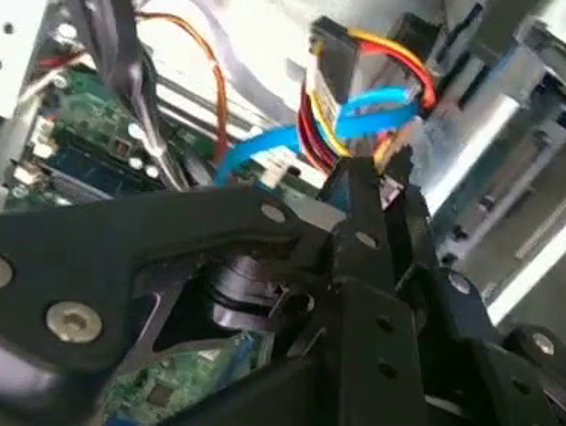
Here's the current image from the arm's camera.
<question>Is the point at (205, 194) less than 4.8 cm out from the lens?</question>
<answer>no</answer>
<question>What's the range from the camera to the point at (46, 423)?</question>
<answer>approx. 6.8 cm</answer>
<question>What's the camera depth reading for the point at (321, 393)?</question>
<answer>approx. 7.9 cm</answer>
<question>Does the camera see the point at (446, 226) at a greater distance than the point at (183, 89)?</question>
<answer>no</answer>
<question>Tell me how far it is between the point at (46, 423) and the point at (87, 162).</question>
<answer>approx. 26.5 cm</answer>
<question>How much distance separates the camera from the point at (139, 167)?</question>
<answer>approx. 32.2 cm</answer>
<question>Quick one: depth of the point at (87, 162)?</question>
<answer>approx. 31.8 cm</answer>
<question>So how far is the point at (139, 167) from the point at (205, 194)?</question>
<answer>approx. 22.3 cm</answer>
